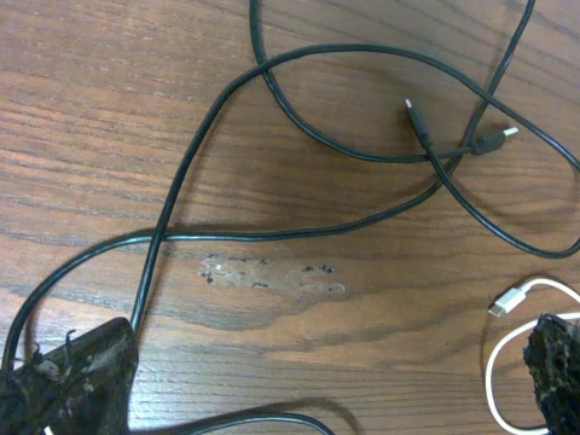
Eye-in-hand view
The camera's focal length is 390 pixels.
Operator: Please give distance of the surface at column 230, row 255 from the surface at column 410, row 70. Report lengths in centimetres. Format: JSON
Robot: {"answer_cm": 16}
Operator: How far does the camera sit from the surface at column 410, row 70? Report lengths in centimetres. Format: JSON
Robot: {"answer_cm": 25}
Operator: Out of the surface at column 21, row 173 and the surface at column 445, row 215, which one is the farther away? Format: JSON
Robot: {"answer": "surface at column 445, row 215"}
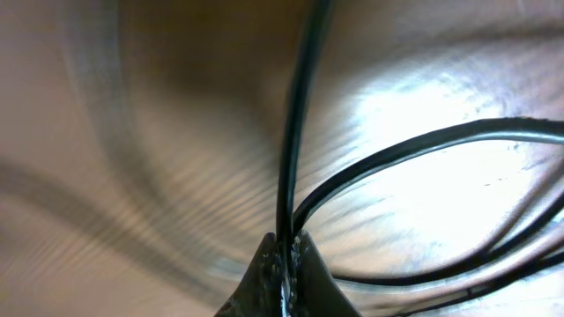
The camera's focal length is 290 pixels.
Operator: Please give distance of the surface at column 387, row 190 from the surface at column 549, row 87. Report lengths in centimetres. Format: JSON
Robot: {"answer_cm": 5}
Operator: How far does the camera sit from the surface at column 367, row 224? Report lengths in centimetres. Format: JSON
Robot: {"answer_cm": 11}
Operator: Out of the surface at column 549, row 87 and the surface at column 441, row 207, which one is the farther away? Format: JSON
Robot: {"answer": "surface at column 441, row 207"}
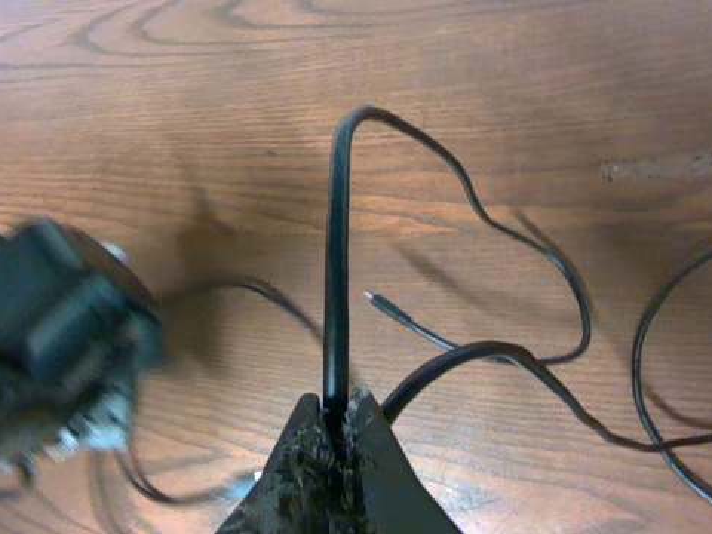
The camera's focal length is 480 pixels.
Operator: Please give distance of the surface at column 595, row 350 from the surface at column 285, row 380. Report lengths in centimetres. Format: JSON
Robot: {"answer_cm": 22}
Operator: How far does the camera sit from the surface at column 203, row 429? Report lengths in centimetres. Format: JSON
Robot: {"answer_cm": 38}
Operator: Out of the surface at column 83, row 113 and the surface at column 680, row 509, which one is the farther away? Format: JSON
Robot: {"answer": "surface at column 83, row 113"}
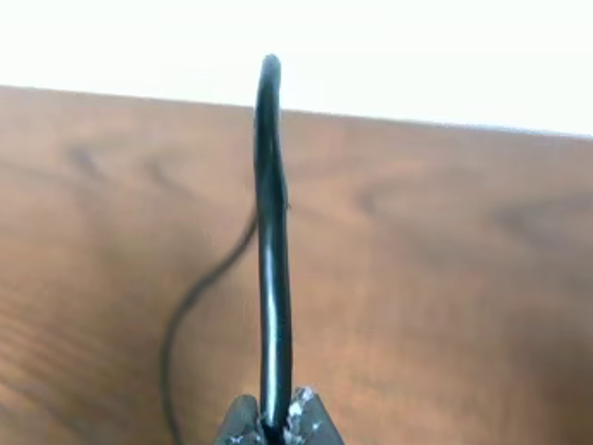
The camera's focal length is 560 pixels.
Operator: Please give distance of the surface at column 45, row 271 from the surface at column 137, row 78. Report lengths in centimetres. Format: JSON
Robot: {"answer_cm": 24}
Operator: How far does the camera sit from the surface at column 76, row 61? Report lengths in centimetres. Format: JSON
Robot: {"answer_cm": 61}
